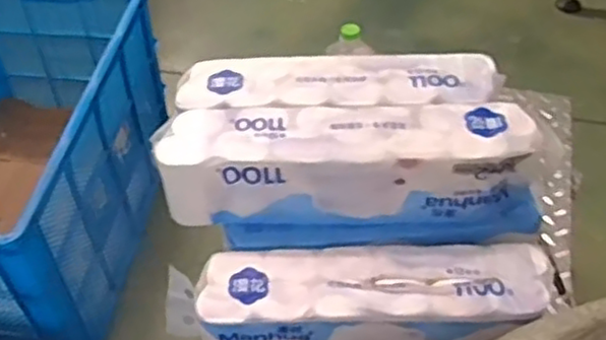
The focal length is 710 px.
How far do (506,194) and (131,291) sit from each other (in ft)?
3.057

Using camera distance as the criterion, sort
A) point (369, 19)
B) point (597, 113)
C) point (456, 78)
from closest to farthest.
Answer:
point (456, 78) < point (597, 113) < point (369, 19)

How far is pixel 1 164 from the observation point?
1.868m

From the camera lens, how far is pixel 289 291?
937mm

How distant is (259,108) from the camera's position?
0.986 metres

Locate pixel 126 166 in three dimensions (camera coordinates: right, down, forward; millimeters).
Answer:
(-405, -7, 1613)

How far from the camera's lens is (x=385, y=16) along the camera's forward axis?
2.600 meters

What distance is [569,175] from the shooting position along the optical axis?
122.9cm

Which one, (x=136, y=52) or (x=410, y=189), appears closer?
(x=410, y=189)

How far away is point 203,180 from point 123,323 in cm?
73.5

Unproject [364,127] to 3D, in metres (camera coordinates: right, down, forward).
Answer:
(0.081, -0.057, 0.953)

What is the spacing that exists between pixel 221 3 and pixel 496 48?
98.4 centimetres

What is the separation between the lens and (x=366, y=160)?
3.001 feet

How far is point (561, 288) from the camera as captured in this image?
1079mm

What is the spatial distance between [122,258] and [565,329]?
3.569 ft

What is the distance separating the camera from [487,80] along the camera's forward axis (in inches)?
39.50

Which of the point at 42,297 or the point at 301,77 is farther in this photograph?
the point at 42,297

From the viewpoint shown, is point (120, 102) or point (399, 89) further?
point (120, 102)

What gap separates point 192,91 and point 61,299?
589mm

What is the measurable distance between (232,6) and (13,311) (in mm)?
1581

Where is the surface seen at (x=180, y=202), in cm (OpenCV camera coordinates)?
(-17.1, 4.5, 98.5)

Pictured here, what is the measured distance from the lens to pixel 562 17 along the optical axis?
7.644 feet

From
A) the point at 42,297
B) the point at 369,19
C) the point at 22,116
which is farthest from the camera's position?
the point at 369,19
